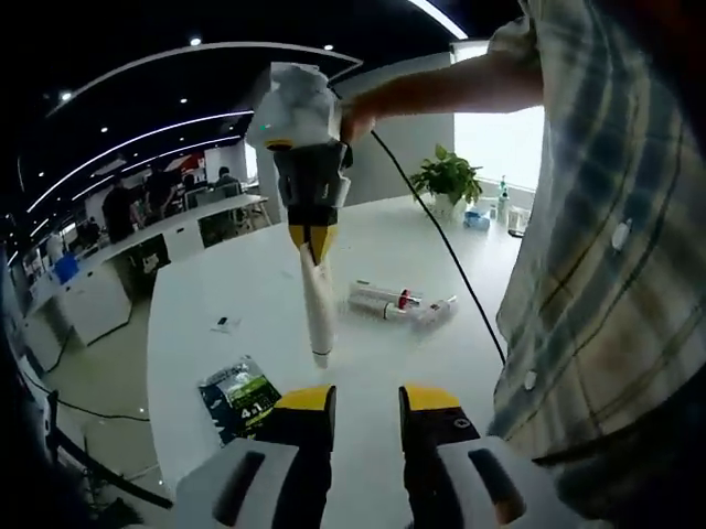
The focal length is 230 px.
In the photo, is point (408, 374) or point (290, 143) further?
point (408, 374)

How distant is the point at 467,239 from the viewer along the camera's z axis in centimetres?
84.1

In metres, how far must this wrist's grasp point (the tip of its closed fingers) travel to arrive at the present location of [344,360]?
0.252

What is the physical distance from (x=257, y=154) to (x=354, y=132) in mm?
3124

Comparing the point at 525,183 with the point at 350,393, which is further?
the point at 525,183

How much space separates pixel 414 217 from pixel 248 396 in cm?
105.8

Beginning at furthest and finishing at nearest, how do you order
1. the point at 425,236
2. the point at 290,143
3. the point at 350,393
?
the point at 425,236
the point at 350,393
the point at 290,143

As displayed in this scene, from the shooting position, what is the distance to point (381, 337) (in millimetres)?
406

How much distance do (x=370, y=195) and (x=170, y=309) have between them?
3164 millimetres

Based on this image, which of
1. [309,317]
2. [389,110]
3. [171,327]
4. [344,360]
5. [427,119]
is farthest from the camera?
[427,119]

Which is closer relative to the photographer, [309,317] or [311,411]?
[311,411]

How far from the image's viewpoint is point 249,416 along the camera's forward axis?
0.258m

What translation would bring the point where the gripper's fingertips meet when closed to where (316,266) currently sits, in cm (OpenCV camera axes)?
(-4.9, -6.5, 12.7)

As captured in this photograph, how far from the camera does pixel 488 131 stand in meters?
1.853

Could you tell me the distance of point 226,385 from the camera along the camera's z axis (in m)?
0.302

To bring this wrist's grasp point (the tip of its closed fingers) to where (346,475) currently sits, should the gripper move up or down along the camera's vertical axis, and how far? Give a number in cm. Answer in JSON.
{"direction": "down", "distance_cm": 17.5}

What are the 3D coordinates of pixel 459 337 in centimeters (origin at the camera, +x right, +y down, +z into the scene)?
(17.5, 10.7, 39.1)

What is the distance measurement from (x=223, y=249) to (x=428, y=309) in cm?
86.9

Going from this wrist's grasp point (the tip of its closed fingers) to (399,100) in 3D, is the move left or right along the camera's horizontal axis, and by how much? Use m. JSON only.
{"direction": "right", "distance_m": 0.042}

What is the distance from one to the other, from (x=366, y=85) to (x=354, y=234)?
3075mm

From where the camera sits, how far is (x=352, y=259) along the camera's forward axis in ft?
2.293

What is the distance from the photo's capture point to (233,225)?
308.5 cm

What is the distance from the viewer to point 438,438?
6.1 centimetres

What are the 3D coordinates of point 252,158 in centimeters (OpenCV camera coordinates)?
(-276.3, -299.9, 473.3)

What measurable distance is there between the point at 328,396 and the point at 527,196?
232.4cm

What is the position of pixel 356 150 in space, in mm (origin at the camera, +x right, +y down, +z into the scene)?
(-100, -1911, 3087)

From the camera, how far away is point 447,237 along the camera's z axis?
0.859m
